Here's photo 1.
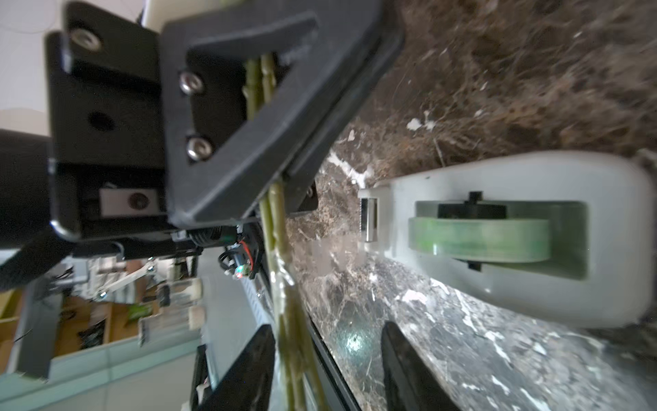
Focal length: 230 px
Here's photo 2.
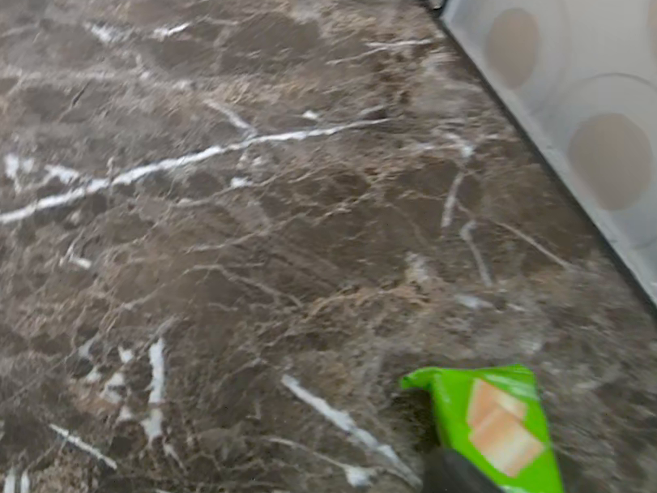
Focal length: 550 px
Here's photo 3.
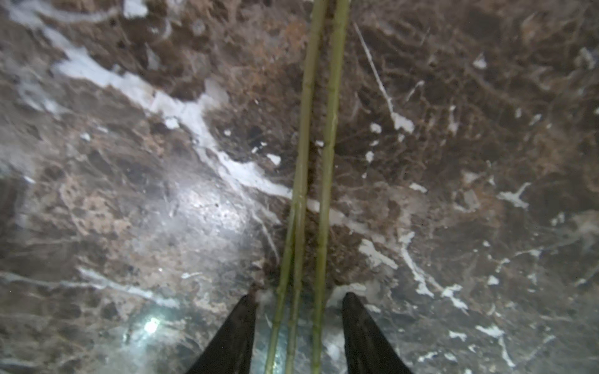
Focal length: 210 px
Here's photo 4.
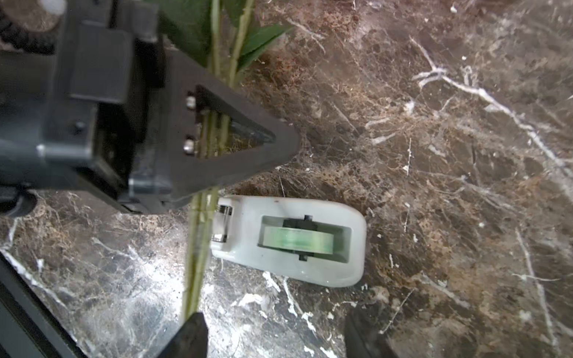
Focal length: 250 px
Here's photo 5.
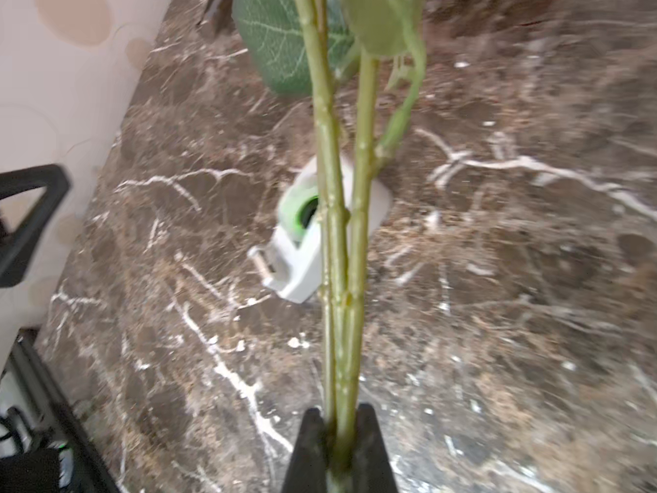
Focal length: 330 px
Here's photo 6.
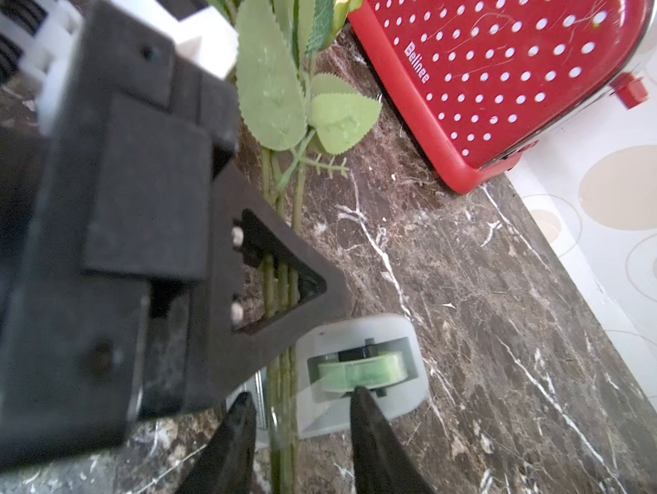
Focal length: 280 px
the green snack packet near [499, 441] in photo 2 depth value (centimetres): 23.2
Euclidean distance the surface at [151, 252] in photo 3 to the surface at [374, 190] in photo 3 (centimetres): 10.1
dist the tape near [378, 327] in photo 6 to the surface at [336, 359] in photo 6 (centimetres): 3.2
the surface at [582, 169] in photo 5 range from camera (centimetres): 19.6
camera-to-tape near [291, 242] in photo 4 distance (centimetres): 16.7
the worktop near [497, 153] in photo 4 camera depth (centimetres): 23.3
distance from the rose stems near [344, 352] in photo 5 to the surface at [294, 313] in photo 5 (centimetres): 21.1
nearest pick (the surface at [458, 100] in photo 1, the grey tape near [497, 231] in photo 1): grey tape near [497, 231] in photo 1
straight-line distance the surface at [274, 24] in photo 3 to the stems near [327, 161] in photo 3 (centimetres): 5.1
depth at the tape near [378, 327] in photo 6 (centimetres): 17.3
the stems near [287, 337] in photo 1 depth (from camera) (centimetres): 7.6
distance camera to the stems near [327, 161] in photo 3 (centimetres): 8.6
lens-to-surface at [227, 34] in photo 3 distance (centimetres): 7.7
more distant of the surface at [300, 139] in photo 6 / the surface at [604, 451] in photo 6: surface at [604, 451] in photo 6
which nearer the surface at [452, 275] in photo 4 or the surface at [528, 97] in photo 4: surface at [452, 275] in photo 4
